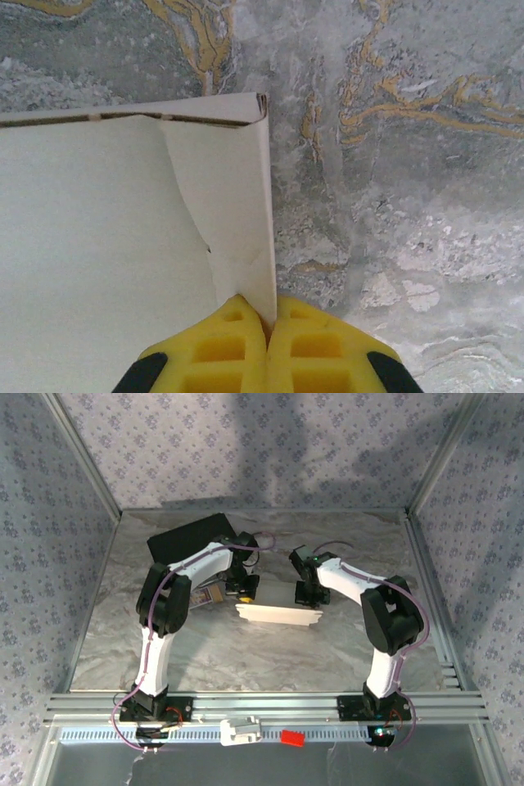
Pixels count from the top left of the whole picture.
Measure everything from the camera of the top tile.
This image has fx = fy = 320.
How should I move — left/right, up/down — so the gripper aims at the paper box at pixel (99,246) (centimetres)? Answer in JSON. Use signs: + is right and down.
Answer: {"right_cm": -5.5, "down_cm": -1.2}
The paper box at pixel (99,246): how far in front of the fingers, along the direction the hand points (centimetres)? Answer in JSON.
Answer: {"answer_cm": 1.9}
